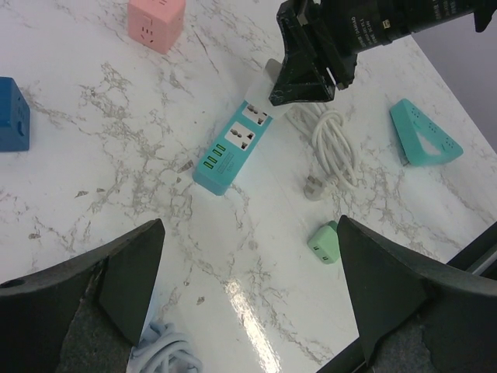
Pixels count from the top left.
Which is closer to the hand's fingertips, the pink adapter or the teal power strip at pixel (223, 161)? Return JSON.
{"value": "teal power strip"}
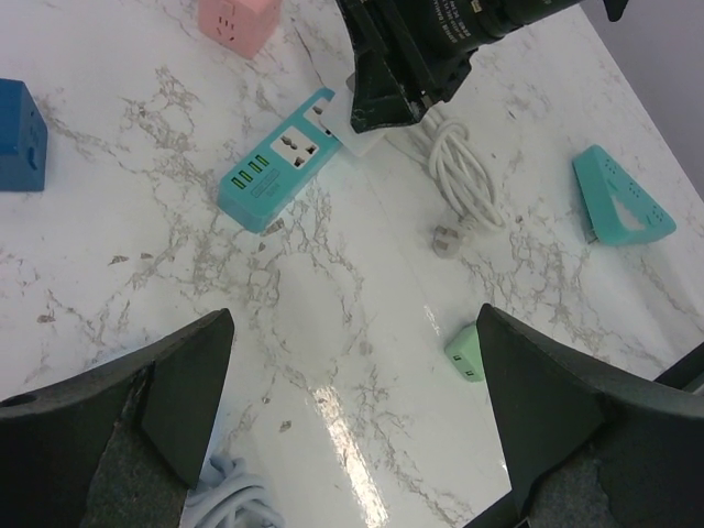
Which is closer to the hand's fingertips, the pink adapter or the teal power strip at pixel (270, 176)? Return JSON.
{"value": "teal power strip"}
